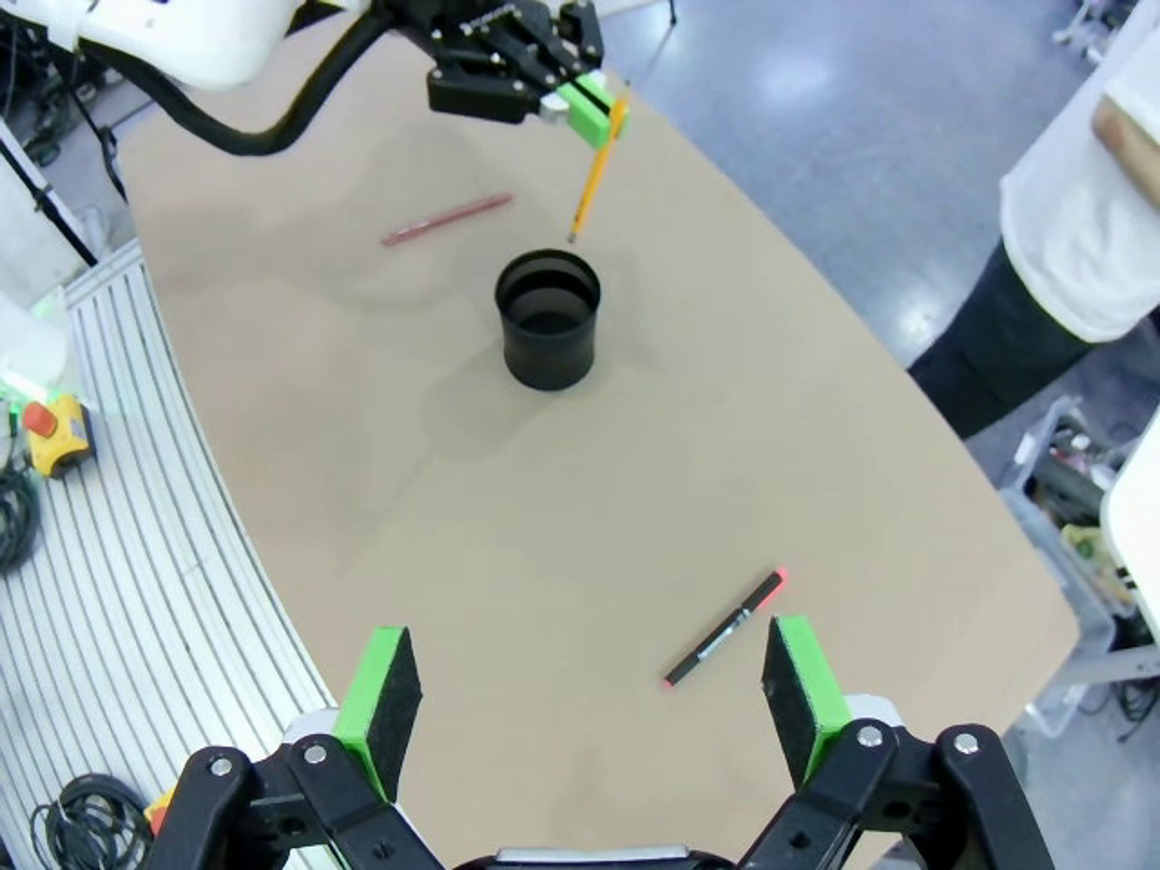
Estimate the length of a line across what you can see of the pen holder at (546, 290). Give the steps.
Actual size ≈ 12.0 cm
Edge pixels: (547, 251), (547, 390)
Apparent size = 390 - 251 = 139 px
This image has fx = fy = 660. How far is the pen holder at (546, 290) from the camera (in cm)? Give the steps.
Distance = focal length * actual size / apparent size = 660 * 12.0 / 139 = 57.0 cm
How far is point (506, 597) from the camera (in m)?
0.520
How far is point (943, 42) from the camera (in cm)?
233.1
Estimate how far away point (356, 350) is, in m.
0.591
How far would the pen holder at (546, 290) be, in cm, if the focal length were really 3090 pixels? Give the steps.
Distance = focal length * actual size / apparent size = 3090 * 12.0 / 139 = 266.8 cm
